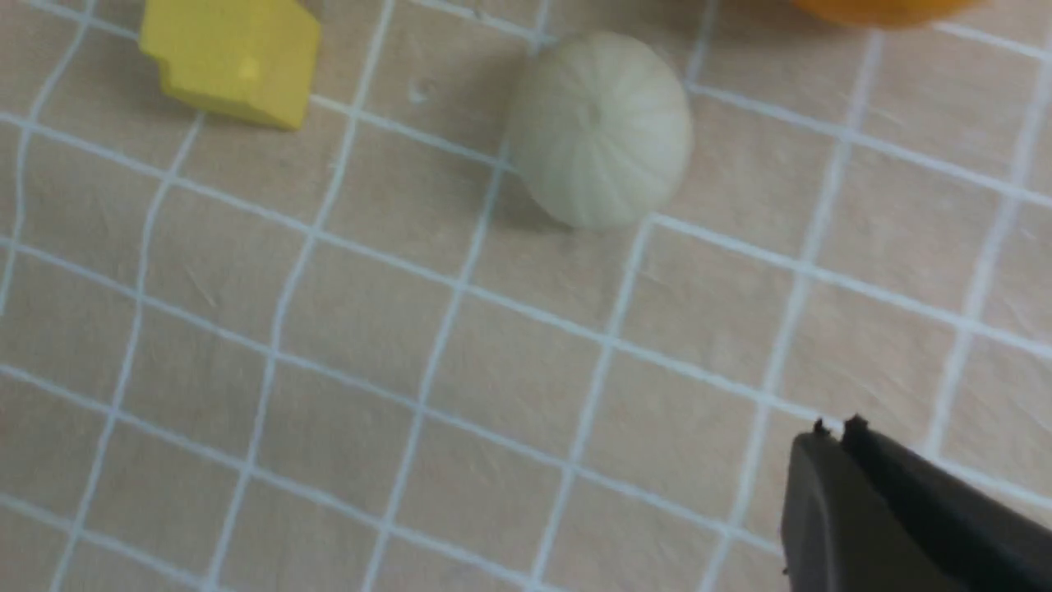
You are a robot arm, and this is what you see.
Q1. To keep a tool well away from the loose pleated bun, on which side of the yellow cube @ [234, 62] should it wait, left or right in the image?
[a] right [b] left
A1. b

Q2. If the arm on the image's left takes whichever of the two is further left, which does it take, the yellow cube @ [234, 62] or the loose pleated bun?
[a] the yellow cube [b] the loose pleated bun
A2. a

